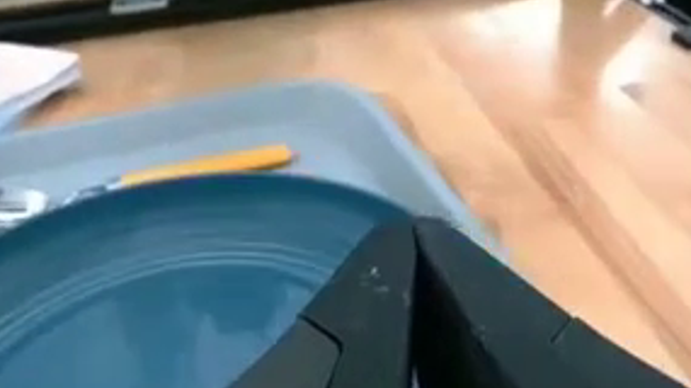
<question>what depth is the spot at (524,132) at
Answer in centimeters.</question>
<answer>47.4 centimeters</answer>
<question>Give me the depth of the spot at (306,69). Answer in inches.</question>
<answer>23.3 inches</answer>
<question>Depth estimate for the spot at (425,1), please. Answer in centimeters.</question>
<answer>70.4 centimeters</answer>
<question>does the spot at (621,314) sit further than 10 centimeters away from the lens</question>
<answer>Yes</answer>
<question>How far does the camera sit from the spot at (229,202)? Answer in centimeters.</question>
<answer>38.0 centimeters</answer>
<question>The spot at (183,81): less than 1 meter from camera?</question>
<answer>Yes</answer>
